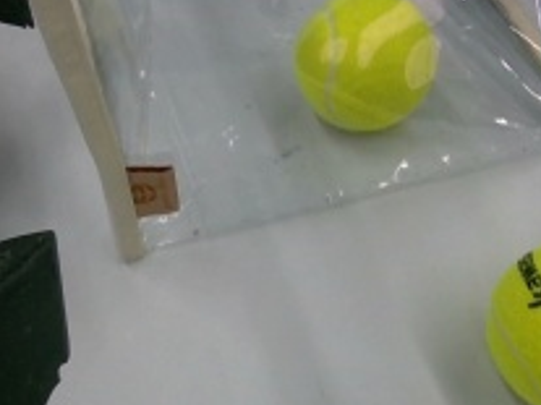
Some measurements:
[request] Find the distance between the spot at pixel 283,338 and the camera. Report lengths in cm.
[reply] 23.7
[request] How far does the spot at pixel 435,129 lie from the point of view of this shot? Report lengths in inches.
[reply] 11.6
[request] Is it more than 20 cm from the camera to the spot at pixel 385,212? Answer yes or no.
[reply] yes
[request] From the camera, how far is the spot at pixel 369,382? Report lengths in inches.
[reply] 8.9
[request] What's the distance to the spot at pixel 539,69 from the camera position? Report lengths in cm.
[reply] 31.4
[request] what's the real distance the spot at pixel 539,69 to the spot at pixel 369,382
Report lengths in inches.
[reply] 8.1
